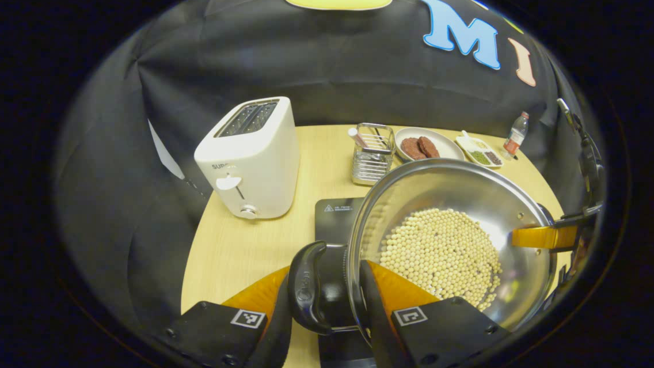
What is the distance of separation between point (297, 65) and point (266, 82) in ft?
0.314

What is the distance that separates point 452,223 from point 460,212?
0.109 ft

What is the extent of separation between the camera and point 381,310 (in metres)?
0.077

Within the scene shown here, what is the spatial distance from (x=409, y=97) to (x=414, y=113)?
0.207 feet

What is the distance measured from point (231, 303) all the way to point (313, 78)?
1.661 feet

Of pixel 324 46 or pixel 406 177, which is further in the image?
pixel 324 46

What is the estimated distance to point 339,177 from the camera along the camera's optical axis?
31.2 centimetres

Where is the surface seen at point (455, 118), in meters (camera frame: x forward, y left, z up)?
(0.456, -0.421, 0.243)

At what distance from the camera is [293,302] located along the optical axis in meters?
0.093

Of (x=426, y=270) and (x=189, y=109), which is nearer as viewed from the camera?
(x=426, y=270)

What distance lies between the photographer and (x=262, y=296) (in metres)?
0.091

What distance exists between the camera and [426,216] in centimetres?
21.4

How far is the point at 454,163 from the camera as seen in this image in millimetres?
194

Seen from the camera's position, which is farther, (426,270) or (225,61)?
(225,61)

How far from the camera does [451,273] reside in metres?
0.155

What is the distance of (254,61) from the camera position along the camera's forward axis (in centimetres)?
33.7

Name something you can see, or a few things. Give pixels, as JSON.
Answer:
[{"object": "black induction cooktop", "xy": [335, 213]}]

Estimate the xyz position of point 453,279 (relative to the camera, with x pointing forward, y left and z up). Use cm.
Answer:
(14.9, -14.8, -12.7)
